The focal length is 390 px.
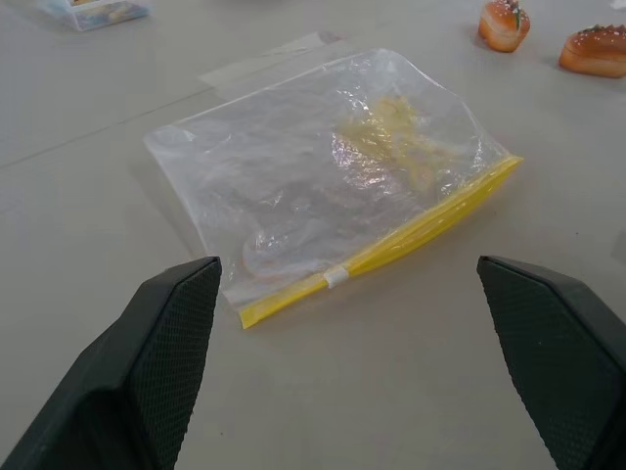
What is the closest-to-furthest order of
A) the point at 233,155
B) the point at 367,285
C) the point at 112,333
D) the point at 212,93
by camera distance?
1. the point at 112,333
2. the point at 367,285
3. the point at 233,155
4. the point at 212,93

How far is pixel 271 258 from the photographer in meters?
0.20

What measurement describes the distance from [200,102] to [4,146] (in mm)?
133

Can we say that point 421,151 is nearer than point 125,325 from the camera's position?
No

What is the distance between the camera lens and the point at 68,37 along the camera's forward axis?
367 mm

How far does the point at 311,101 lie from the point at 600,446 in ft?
0.93

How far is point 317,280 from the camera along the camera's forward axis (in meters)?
0.20

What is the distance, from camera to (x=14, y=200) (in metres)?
0.22

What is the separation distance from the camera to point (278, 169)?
0.25 m

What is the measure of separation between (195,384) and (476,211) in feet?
0.67

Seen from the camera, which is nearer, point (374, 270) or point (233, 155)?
point (374, 270)

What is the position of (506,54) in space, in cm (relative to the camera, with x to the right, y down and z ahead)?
(20.7, -19.8, 41.0)

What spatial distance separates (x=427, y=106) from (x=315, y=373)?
23.9 cm

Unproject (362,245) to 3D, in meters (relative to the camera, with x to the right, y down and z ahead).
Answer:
(0.027, 0.004, 0.212)

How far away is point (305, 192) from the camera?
0.770 feet

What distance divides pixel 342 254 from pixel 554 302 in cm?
14.0

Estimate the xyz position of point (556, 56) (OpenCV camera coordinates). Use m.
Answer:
(0.265, -0.198, 0.415)

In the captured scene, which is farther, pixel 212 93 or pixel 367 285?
pixel 212 93

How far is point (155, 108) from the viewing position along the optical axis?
290 millimetres

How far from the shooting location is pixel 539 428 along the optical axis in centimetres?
7.6

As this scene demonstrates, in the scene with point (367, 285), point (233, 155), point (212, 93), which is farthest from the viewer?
point (212, 93)

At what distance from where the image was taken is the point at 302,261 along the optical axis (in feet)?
0.66

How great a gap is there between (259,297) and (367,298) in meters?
0.05
